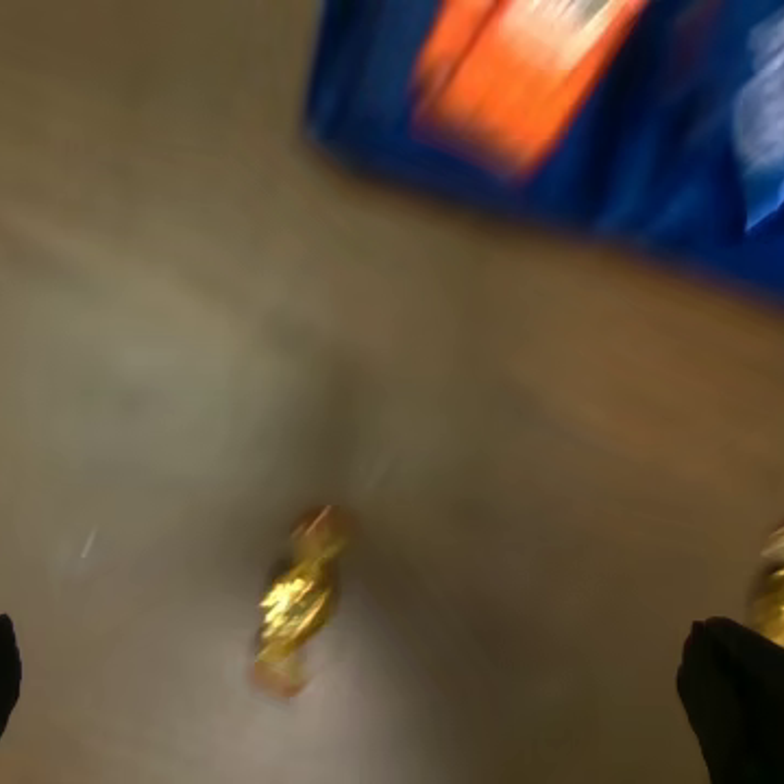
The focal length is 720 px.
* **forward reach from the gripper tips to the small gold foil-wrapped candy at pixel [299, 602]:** 10.1 cm
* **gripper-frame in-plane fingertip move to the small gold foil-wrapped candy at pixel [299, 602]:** 2.1 cm to the left and 9.6 cm down
